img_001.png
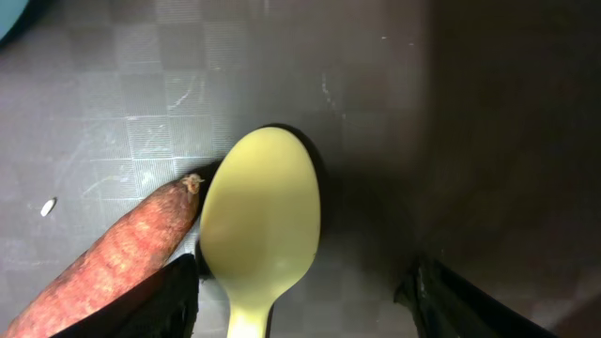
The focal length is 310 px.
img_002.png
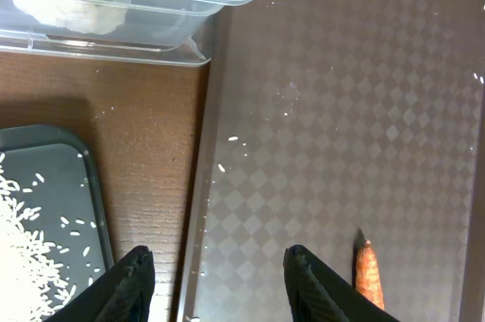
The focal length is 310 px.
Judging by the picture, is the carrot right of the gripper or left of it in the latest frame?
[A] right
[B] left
A
